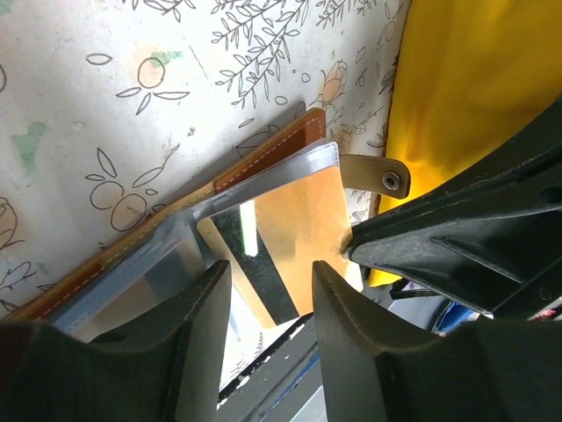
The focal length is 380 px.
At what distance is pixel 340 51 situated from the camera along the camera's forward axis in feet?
0.532

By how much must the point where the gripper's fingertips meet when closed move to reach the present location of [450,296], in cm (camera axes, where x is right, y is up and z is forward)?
(8.2, -1.9, 2.5)

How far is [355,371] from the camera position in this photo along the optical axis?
0.226ft

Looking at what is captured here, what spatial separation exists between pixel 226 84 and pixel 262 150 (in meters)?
0.028

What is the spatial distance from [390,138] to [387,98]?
0.024 metres

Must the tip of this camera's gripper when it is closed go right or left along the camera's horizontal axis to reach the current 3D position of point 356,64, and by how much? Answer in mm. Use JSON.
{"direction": "right", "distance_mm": 38}

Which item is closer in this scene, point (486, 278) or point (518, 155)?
point (518, 155)

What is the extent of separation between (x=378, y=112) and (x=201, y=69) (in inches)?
4.98

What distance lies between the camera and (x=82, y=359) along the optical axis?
40mm

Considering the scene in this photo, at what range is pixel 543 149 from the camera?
151 mm

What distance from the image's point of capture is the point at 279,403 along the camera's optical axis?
0.287 metres

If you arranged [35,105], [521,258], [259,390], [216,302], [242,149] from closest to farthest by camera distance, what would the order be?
[35,105] < [216,302] < [242,149] < [521,258] < [259,390]

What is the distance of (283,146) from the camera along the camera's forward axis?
0.145 metres

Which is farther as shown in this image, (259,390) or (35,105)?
(259,390)

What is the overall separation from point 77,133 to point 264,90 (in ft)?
0.222

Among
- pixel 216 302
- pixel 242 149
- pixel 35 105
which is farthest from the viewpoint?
pixel 242 149

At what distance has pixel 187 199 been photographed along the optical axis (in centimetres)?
12.9

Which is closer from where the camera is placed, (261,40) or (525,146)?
(261,40)

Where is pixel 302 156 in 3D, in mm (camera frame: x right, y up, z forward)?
(8, 19, 134)

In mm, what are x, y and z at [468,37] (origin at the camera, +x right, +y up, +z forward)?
(84, 78, 169)

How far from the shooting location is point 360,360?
2.54 inches

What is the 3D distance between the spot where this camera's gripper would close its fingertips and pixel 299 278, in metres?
0.021

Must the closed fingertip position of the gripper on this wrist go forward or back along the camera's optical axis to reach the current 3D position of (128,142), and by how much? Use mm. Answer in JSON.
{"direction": "back", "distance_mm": 43}

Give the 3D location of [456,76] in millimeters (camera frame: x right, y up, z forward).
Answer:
(84, 64, 181)

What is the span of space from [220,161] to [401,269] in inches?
3.68

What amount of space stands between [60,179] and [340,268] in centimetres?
11.5

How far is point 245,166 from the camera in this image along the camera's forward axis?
137mm
